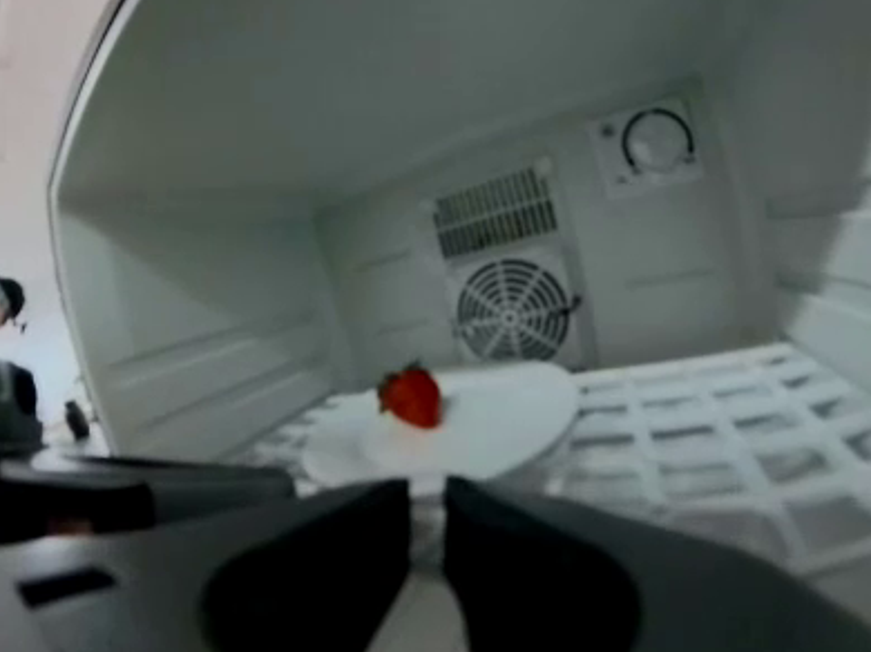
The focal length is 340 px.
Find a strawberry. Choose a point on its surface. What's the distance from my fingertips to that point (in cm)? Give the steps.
Where the fingertips would meet: pixel (401, 476), depth ≈ 10.7 cm
Strawberry: pixel (412, 396), depth ≈ 17.8 cm
Forward = object depth − fingertip depth = 17.8 − 10.7 = 7.1 cm
Right of the fingertips ≈ 0.1 cm
Down from the fingertips ≈ -1.1 cm
Straight-line distance = √(forward² + right² + down²) = √(7.1² + 0.1² + (-1.1)²) = 7.2 cm
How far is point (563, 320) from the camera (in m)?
0.217
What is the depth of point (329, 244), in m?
0.296
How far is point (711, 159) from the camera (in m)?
0.157
